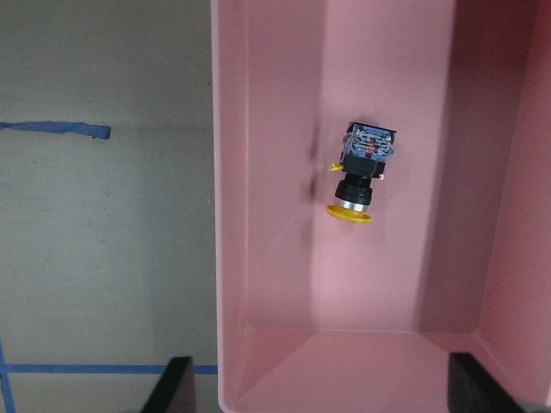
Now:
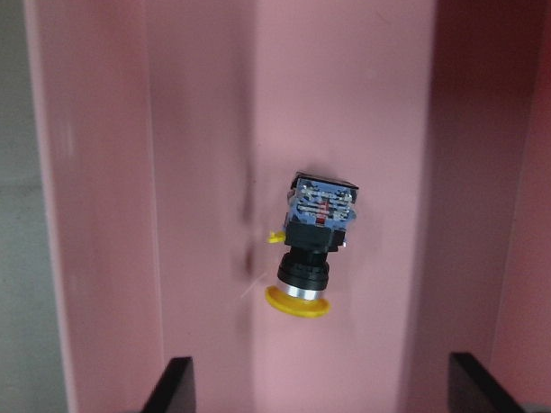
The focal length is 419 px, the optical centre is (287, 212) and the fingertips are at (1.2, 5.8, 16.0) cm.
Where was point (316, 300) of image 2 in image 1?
[362, 213]
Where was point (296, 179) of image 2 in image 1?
[352, 125]
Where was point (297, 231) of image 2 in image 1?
[351, 162]
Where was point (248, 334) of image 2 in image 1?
[310, 240]
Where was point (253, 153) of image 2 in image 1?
[319, 108]
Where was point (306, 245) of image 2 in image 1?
[357, 172]
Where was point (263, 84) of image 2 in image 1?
[328, 58]
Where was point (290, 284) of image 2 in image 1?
[345, 200]
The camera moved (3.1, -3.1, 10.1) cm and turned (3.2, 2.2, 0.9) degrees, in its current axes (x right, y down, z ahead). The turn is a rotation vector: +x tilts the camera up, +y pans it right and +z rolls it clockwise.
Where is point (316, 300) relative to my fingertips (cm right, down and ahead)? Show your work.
Match in image 1: (362, 213)
Lens distortion: small
Corrected for the turn = (362, 213) rotated by (-3.2, -2.2, -0.9) degrees = (346, 235)
Parallax in y = 235 − 300 = -65 px
Pixels from centre = 235 − 212 = 23 px
Depth = (focal length × move down − pixels from centre × move ahead) / parallax = (419 × (-3.1) − 23 × 10.1) / (-65) = (-1298.9 − 232.3) / (-65) = -1531.2 / (-65) = 23.6 cm
Right of the camera = (x − centre x) × depth / focal length = (316 − 287) × 23.6 / 419 = 1.6 cm
Down from the camera = (y − centre y) × depth / focal length = (300 − 212) × 23.6 / 419 = 5.0 cm
From the fingertips = (right, down, depth) − fingertips = (1.6, 5.0, 23.6) − (1.2, 5.8, 16.0) = (0.4, -0.8, 7.6) cm
Between the fingers? no
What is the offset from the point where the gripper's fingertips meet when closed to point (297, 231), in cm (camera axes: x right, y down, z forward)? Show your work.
Match in image 1: (351, 162)
Lens distortion: small
Corrected for the turn = (351, 162) rotated by (-3.2, -2.2, -0.9) degrees = (334, 185)
Parallax in y = 185 − 231 = -46 px
Pixels from centre = 185 − 212 = -27 px
Depth = (focal length × move down − pixels from centre × move ahead) / parallax = (419 × (-3.1) − (-27) × 10.1) / (-46) = (-1298.9 − (-272.7)) / (-46) = -1026.2 / (-46) = 22.3 cm
Right of the camera = (x − centre x) × depth / focal length = (297 − 287) × 22.3 / 419 = 0.5 cm
Down from the camera = (y − centre y) × depth / focal length = (231 − 212) × 22.3 / 419 = 1.0 cm
From the fingertips = (right, down, depth) − fingertips = (0.5, 1.0, 22.3) − (1.2, 5.8, 16.0) = (-0.7, -4.8, 6.3) cm
Between the fingers? no
